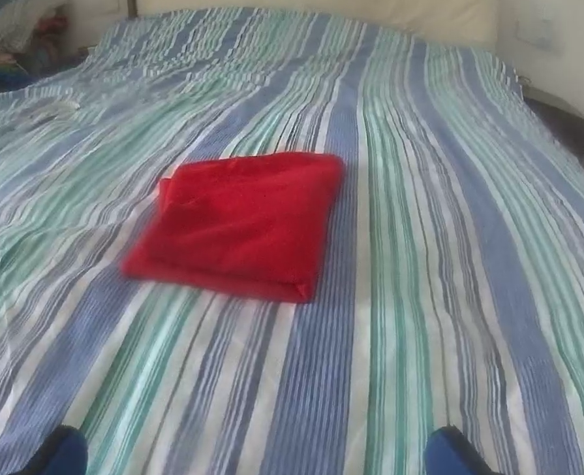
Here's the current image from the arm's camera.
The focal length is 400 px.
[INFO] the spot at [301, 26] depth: 5 feet
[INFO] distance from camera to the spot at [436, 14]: 5 feet
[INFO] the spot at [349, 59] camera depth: 4 feet
